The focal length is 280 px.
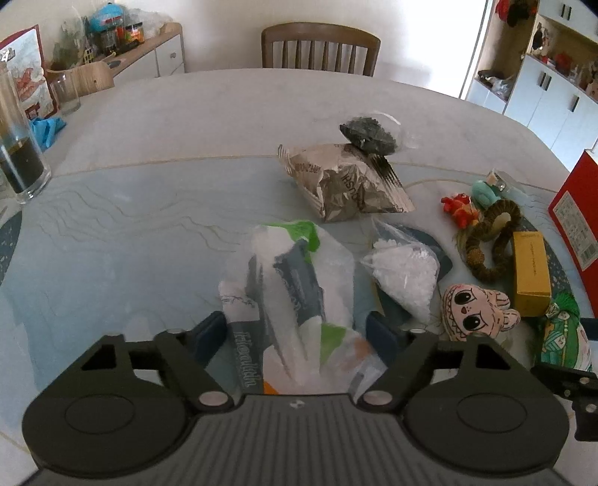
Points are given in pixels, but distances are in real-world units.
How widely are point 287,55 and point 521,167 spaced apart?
921 millimetres

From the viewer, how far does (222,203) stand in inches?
9.06

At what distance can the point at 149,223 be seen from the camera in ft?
0.696

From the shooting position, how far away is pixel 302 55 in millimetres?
920

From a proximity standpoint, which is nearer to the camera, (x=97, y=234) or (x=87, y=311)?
(x=87, y=311)

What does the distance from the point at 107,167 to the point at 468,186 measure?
0.419 metres

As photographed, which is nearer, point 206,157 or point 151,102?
point 206,157

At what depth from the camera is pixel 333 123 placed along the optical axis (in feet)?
1.067

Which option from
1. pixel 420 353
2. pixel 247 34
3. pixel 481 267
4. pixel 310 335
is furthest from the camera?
pixel 247 34

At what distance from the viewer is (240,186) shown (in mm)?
245

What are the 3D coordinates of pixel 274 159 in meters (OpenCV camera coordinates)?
(-0.022, -0.087, 0.272)

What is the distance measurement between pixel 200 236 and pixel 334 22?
3.654 feet

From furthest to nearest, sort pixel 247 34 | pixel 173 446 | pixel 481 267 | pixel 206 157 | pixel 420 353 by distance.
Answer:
pixel 247 34, pixel 206 157, pixel 481 267, pixel 420 353, pixel 173 446

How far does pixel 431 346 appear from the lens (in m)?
0.080

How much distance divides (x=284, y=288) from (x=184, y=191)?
16.4 centimetres

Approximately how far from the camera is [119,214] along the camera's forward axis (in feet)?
0.711

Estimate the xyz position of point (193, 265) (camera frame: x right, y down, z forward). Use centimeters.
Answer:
(-7.4, 1.5, 19.0)

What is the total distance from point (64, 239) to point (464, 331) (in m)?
0.332

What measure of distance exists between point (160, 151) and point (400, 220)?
26.4cm

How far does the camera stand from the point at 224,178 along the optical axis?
9.85 inches

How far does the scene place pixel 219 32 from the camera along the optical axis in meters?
0.849

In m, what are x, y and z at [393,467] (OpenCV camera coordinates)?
(0.018, 0.040, 0.036)

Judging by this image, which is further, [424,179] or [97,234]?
[424,179]
